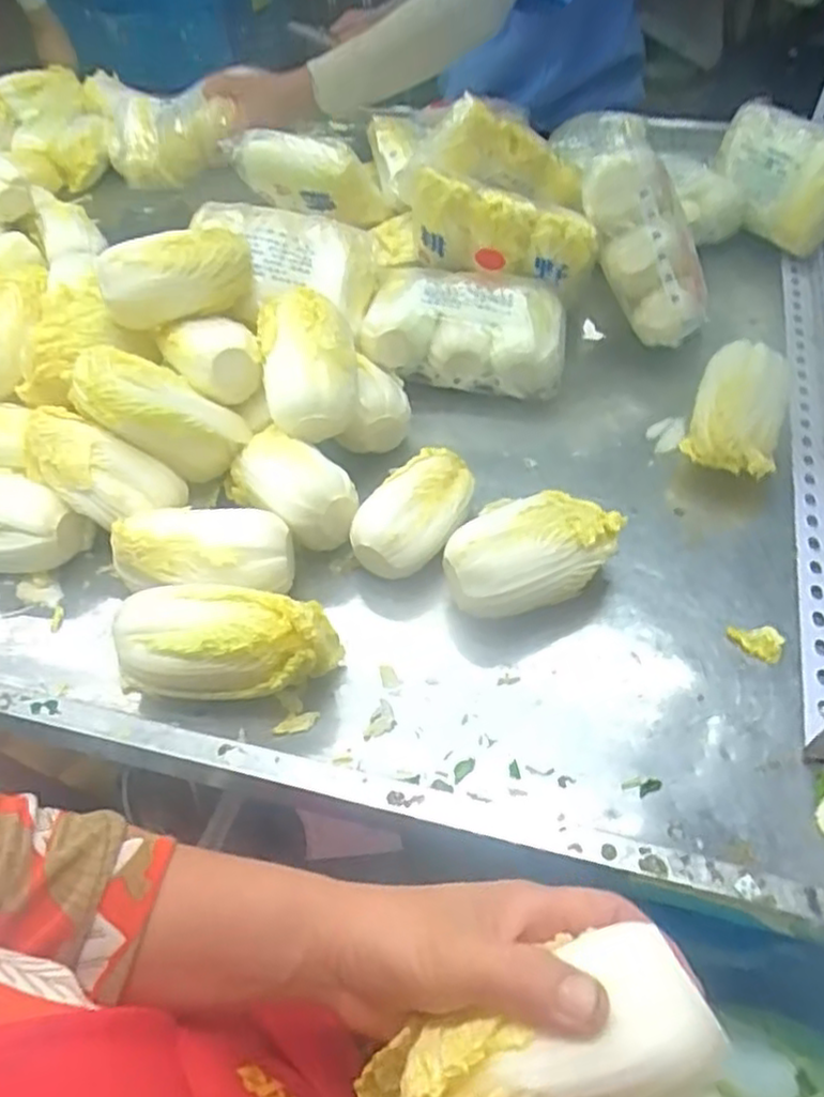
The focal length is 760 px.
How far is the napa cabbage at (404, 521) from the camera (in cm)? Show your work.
Opposite edges: (463, 460), (362, 567)
Physical span ≈ 11.7 cm
Apparent span = sqrt((463 - 362)^2 + (567 - 460)^2) = 147 px
Distance from the camera = focal length * physical span / apparent span = 760 * 11.7 / 147 = 60.5 cm
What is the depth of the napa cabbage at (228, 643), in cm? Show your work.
Opposite edges: (114, 645), (343, 647)
Physical span ≈ 15.8 cm
Apparent span = sqrt((343 - 114)^2 + (647 - 645)^2) = 229 px
Distance from the camera = focal length * physical span / apparent span = 760 * 15.8 / 229 = 52.4 cm
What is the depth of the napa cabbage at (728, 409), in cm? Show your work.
Opposite edges: (750, 340), (723, 471)
Physical span ≈ 11.2 cm
Apparent span = sqrt((750 - 723)^2 + (471 - 340)^2) = 134 px
Distance from the camera = focal length * physical span / apparent span = 760 * 11.2 / 134 = 63.5 cm
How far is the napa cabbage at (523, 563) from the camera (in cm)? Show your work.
Opposite edges: (443, 572), (625, 524)
Physical span ≈ 13.8 cm
Apparent span = sqrt((625 - 443)^2 + (572 - 524)^2) = 188 px
Distance from the camera = focal length * physical span / apparent span = 760 * 13.8 / 188 = 55.8 cm
